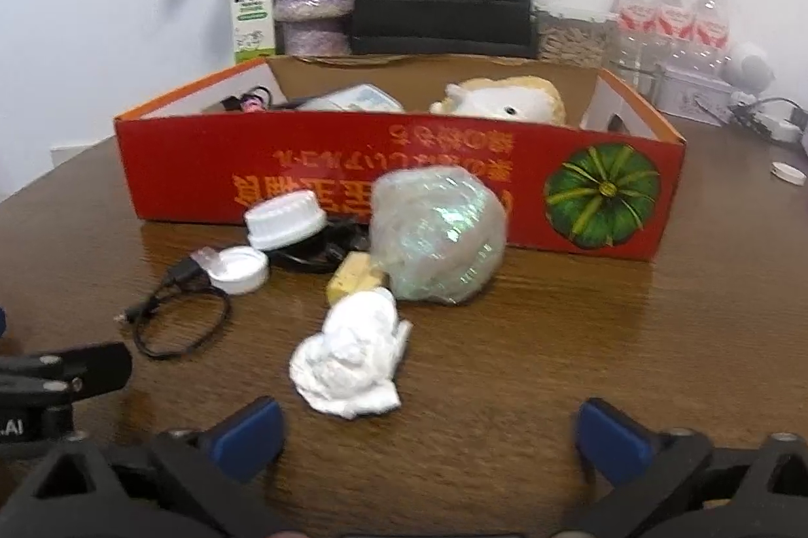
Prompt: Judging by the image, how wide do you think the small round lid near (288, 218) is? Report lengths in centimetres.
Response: From the image, the width of the small round lid near (288, 218) is estimated at 4.0 centimetres.

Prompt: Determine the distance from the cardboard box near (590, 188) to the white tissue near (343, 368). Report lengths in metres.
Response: The distance of the cardboard box near (590, 188) from the white tissue near (343, 368) is about 0.153 metres.

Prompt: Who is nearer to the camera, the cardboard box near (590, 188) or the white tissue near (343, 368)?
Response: The cardboard box near (590, 188) and the white tissue near (343, 368) differ in depth, and the closer of them is the white tissue.

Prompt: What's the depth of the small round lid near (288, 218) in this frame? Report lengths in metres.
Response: The depth of the small round lid near (288, 218) is 0.231 metres.

